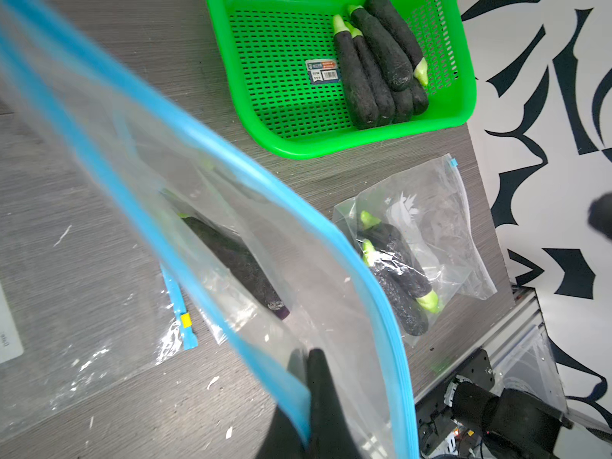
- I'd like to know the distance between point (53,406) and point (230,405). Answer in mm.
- 166 mm
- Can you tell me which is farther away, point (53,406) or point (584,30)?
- point (584,30)
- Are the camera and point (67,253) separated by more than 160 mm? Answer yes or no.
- yes
